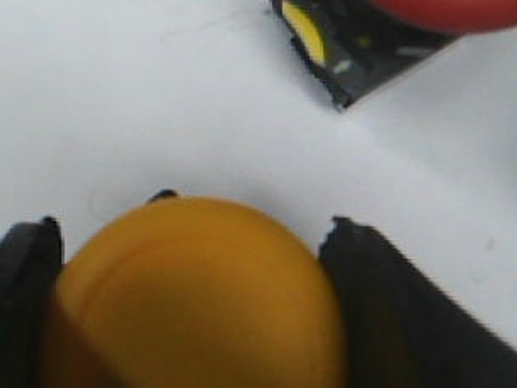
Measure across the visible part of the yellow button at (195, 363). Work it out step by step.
Actual size ≈ 3.8 cm
Opposite edges: (41, 363), (342, 363)
Size in the image = 342 − 41 = 301 px
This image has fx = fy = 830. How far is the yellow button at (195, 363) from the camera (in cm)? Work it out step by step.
Distance = focal length × actual size / size in the image = 830 × 3.8 / 301 = 10.5 cm
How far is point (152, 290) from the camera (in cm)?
10.4
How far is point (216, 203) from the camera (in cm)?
11.1
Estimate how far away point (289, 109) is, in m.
0.182
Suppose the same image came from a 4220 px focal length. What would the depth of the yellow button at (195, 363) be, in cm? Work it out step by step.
Distance = focal length × actual size / size in the image = 4220 × 3.8 / 301 = 53.3 cm
